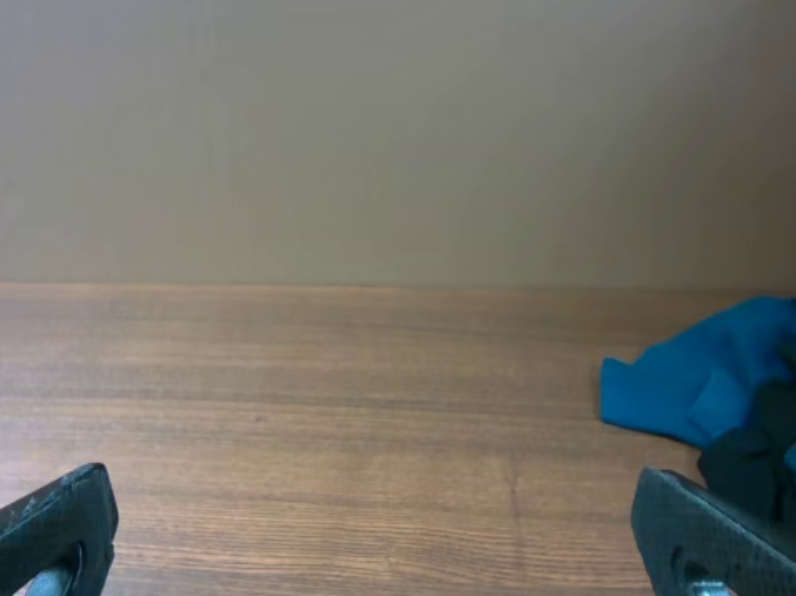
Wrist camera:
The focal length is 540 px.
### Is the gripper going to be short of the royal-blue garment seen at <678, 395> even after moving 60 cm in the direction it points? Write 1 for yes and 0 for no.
0

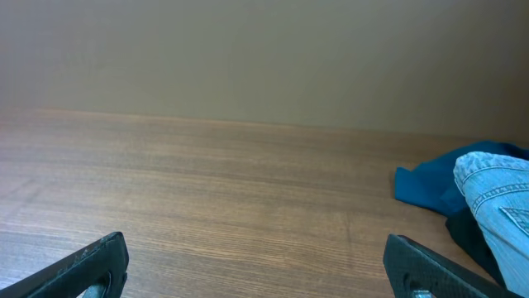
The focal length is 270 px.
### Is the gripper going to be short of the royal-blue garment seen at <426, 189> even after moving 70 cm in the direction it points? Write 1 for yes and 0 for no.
0

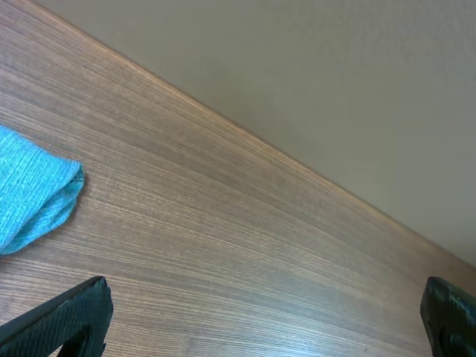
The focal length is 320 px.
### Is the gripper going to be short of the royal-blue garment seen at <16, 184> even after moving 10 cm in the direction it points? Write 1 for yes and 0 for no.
1

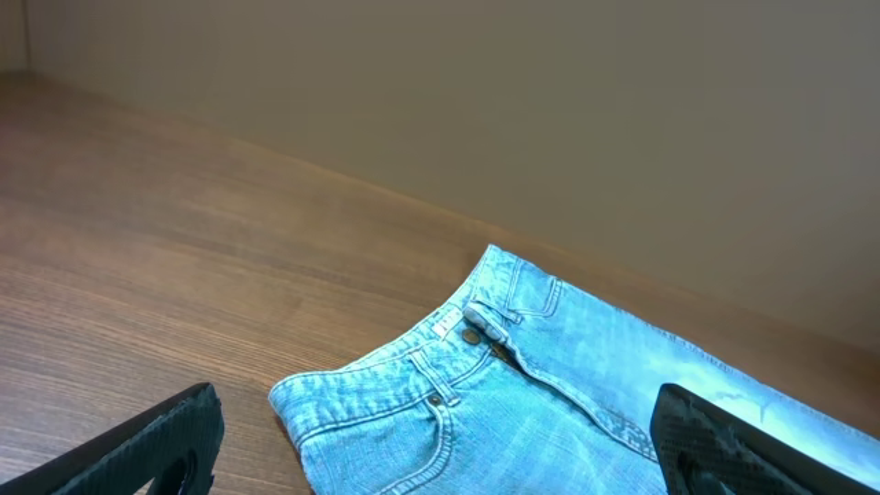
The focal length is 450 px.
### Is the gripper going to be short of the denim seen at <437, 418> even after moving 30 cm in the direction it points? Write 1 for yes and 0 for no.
0

